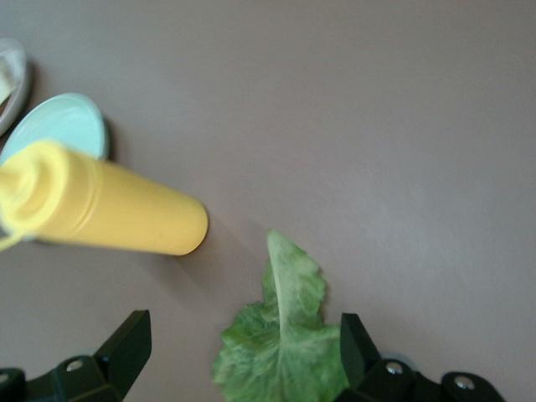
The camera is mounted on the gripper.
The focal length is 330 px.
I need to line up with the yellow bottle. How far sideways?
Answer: Left 11.2cm.
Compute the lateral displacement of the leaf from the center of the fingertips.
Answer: Right 2.0cm.
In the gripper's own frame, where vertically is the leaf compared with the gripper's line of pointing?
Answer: Down 7.8cm.
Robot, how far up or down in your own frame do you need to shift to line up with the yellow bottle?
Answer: Up 6.0cm.
